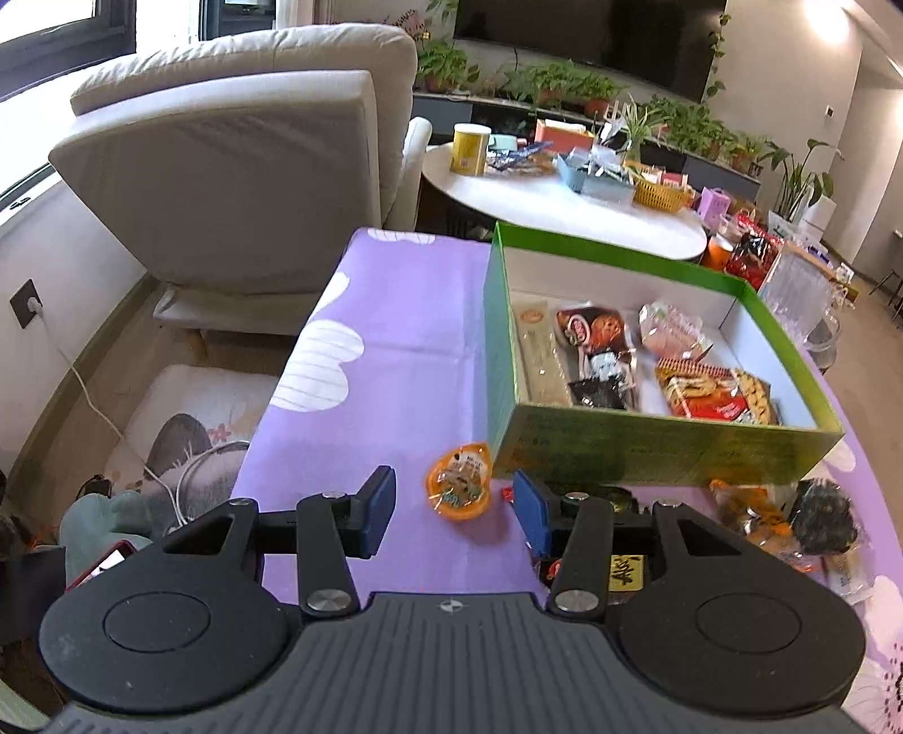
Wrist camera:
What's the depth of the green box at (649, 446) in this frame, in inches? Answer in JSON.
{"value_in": 8.6}
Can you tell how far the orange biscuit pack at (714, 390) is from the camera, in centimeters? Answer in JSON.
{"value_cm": 28.7}
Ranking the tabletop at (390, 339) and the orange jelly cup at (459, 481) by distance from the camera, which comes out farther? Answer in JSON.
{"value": "tabletop"}
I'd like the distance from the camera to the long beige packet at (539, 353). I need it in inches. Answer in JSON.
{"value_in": 12.3}
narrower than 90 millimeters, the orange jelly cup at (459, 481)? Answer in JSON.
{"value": true}
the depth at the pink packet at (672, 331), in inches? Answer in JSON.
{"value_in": 13.0}
